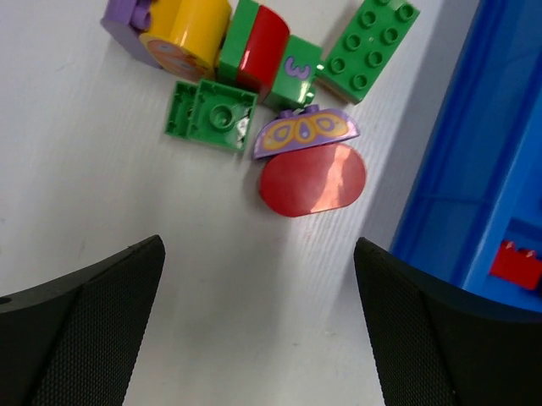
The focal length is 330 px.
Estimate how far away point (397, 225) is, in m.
0.234
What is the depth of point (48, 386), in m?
0.075
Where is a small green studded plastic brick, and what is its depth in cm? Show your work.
Location: (223, 109)
Edges: (192, 108), (250, 122)
Size in pixels = sqrt((250 - 192)^2 + (122 - 108)^2) = 60 px
True size: about 3.2 cm
Depth = focal length * true size / size in pixels = 330 * 3.2 / 60 = 17.6 cm
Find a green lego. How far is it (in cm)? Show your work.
Location: (367, 44)
Edges: (345, 29), (388, 58)
Size in pixels = sqrt((388 - 345)^2 + (58 - 29)^2) = 52 px
True size: about 3.1 cm
Depth = focal length * true size / size in pixels = 330 * 3.1 / 52 = 19.7 cm
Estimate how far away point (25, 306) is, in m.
0.072
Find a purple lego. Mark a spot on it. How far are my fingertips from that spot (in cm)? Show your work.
Where the fingertips would meet: pixel (257, 245), depth: about 14.9 cm
Purple lego: pixel (309, 128), depth: about 19.0 cm
Ahead = object depth - fingertip depth = 19.0 - 14.9 = 4.1 cm
Right of the fingertips: about 2.8 cm
Down from the fingertips: about -6.2 cm
Distance = sqrt(ahead^2 + right^2 + down^2) = sqrt(4.1^2 + 2.8^2 + (-6.2)^2) = 7.9 cm
